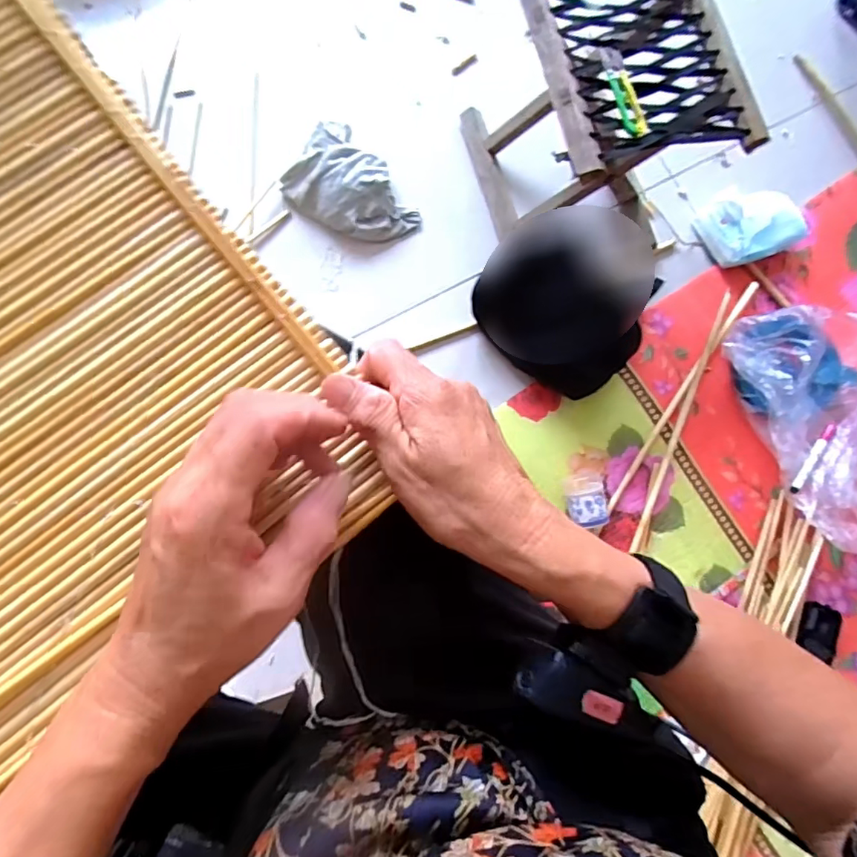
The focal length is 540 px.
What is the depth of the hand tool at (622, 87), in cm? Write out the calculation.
Edges: (604, 47), (640, 137)
Actual size parallel to the image plane ≈ 10.2 cm
Size in the image = sqrt((640 - 604)^2 + (137 - 47)^2) = 97 px
Depth = focal length * actual size / size in the image = 540 * 10.2 / 97 = 56.8 cm
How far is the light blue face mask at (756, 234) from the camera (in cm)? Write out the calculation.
Edges: (691, 226), (807, 226)
Actual size parallel to the image plane ≈ 17.4 cm
Size in the image = 807 - 691 = 116 px
Depth = focal length * actual size / size in the image = 540 * 17.4 / 116 = 81.0 cm
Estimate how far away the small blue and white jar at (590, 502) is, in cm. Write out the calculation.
Edges: (587, 471), (587, 530)
Actual size parallel to the image plane ≈ 7.8 cm
Size in the image = 530 - 471 = 59 px
Depth = focal length * actual size / size in the image = 540 * 7.8 / 59 = 71.4 cm
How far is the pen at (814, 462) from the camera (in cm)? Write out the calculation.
Edges: (835, 424), (791, 494)
Actual size parallel to the image plane ≈ 11.2 cm
Size in the image = sqrt((835 - 791)^2 + (494 - 424)^2) = 83 px
Depth = focal length * actual size / size in the image = 540 * 11.2 / 83 = 72.9 cm
